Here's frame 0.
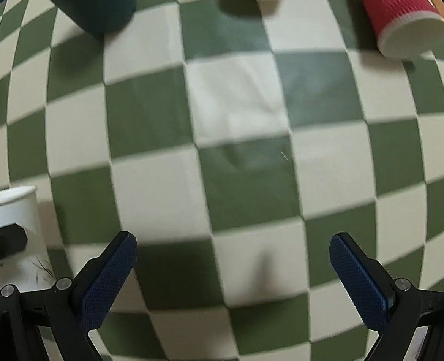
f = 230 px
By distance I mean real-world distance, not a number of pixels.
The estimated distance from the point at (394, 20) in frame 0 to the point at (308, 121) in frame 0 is thirteen centimetres.
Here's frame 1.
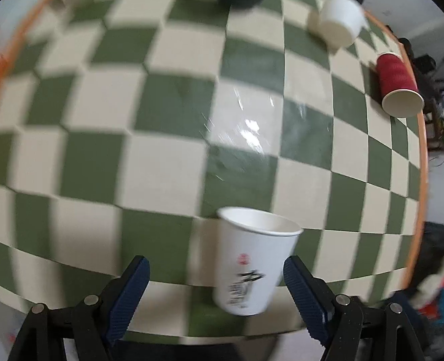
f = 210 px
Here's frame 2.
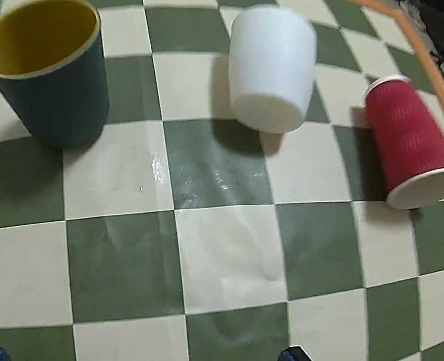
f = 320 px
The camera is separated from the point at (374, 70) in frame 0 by eighteen centimetres.
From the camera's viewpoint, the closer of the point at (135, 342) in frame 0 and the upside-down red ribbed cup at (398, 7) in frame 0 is the upside-down red ribbed cup at (398, 7) in frame 0.
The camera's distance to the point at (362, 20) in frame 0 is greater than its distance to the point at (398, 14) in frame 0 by six centimetres.
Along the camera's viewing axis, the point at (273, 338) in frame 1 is twenty-one centimetres out.
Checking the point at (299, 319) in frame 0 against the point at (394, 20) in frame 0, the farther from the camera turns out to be the point at (299, 319) in frame 0.
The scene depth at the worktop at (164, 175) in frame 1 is nineteen centimetres.
